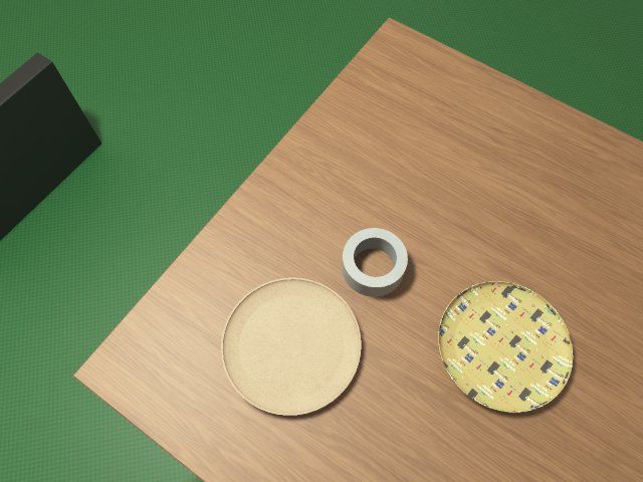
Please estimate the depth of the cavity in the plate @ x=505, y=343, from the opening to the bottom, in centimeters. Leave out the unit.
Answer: 2.0
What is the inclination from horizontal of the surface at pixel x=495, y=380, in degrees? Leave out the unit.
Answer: 0
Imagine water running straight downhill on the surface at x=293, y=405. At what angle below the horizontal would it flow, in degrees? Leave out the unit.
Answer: 22
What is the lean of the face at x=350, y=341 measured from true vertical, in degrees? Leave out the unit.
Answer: 69
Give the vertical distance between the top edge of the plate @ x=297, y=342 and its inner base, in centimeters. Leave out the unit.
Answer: 1.4
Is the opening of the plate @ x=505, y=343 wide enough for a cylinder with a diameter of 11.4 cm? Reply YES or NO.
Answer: YES
